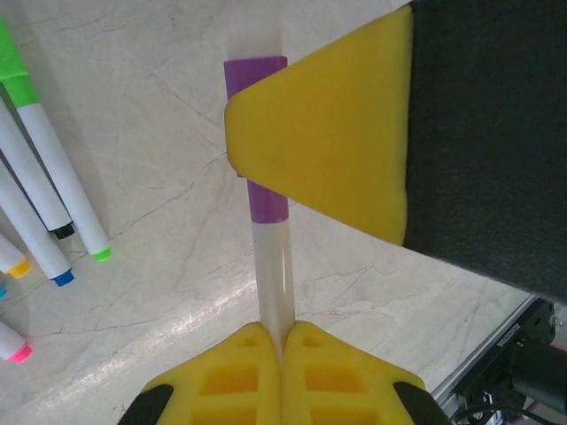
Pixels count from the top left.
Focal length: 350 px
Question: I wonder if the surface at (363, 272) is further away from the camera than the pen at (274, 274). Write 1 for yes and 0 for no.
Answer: 1

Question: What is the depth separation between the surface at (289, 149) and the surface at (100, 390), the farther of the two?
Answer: ~11.2 centimeters

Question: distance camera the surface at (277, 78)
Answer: ~6.3 centimeters

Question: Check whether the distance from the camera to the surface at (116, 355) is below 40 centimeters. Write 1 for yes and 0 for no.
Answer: 1

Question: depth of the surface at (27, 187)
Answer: ~14.3 centimeters

